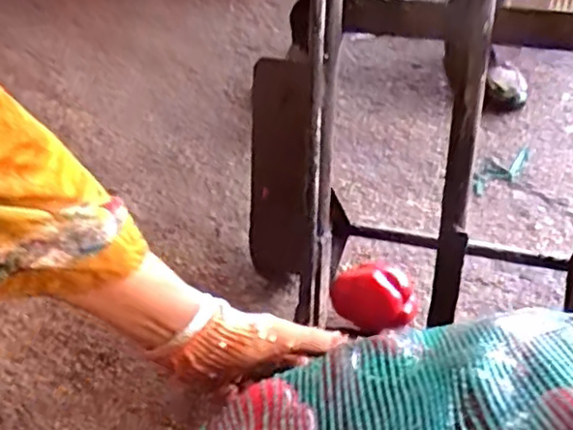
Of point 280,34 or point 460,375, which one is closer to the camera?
point 460,375

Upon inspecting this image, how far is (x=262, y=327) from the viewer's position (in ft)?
1.723

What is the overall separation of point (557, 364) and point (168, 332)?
274 mm

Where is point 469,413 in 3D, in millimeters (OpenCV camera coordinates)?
(112, 121, 388)

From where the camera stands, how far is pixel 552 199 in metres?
1.135

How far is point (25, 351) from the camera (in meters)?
0.990

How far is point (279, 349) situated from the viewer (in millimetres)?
530

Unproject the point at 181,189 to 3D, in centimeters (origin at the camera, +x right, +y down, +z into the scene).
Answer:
(-18.5, -4.2, 126.3)

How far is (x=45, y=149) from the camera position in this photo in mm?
394

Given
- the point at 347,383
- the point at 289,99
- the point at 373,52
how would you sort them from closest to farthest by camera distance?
the point at 347,383, the point at 289,99, the point at 373,52

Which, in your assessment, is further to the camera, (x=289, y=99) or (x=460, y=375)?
(x=289, y=99)

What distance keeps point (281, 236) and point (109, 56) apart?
970 millimetres

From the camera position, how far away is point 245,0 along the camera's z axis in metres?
1.822

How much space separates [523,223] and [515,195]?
0.092m

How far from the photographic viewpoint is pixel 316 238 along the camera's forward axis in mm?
803

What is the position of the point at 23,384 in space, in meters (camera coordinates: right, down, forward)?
(-0.354, 0.234, 0.943)

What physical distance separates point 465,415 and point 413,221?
2.415 feet

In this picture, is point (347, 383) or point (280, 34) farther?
point (280, 34)

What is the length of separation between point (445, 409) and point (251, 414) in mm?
141

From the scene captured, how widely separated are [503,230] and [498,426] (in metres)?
0.786

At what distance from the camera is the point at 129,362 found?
3.082 feet

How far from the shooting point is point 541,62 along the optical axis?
1.449 m

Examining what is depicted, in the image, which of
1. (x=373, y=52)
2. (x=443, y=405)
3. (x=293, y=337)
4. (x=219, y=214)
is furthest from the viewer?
(x=373, y=52)
